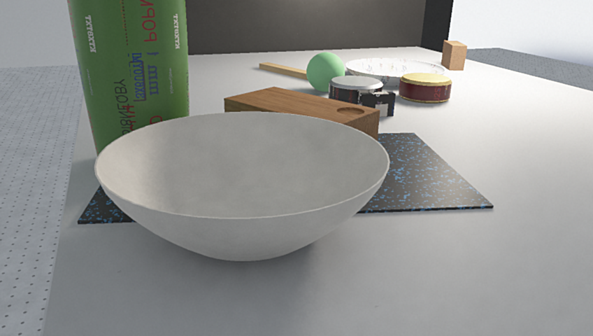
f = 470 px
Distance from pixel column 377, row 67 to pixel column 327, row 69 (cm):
25.8
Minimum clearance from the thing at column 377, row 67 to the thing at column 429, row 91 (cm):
1.2
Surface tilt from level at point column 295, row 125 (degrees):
64
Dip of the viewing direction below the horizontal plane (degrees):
23
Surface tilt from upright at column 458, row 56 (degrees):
0
